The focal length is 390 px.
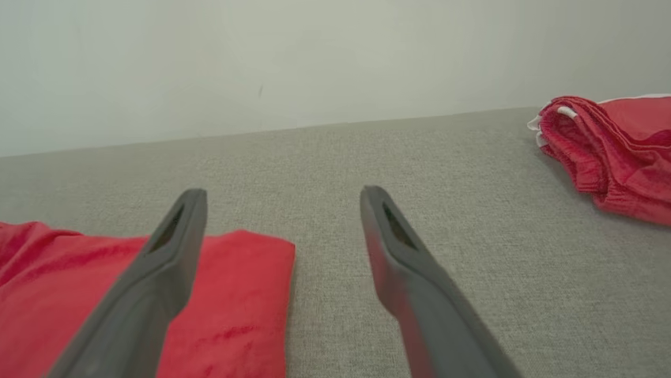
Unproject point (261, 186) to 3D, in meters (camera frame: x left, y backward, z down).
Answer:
(0.064, -0.336, -0.003)

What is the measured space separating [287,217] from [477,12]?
408 millimetres

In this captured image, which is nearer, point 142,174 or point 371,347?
point 371,347

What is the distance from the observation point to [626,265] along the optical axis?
24.7 cm

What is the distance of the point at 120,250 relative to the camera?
0.24 m

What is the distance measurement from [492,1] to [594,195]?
13.16 inches

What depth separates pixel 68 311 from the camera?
0.21 m

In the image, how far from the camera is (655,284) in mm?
236

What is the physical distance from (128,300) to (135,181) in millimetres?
323

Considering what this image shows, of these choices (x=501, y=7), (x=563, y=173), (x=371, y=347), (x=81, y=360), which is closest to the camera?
(x=81, y=360)

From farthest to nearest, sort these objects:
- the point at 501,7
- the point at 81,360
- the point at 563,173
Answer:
the point at 501,7, the point at 563,173, the point at 81,360

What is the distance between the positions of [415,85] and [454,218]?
0.34 meters

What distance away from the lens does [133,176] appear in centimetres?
36.1

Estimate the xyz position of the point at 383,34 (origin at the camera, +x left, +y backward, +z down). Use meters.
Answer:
(-0.068, -0.540, -0.217)

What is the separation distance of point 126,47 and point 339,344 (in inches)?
21.95

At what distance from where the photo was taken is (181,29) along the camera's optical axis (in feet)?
1.77

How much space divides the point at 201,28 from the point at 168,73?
9.6cm

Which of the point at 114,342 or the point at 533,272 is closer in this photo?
the point at 114,342

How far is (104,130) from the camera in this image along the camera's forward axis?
643 mm

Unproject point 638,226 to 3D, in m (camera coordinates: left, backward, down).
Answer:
(-0.196, -0.271, 0.024)

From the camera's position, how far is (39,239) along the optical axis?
23.2cm

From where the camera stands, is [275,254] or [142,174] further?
[142,174]

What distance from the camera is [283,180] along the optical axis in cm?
34.1
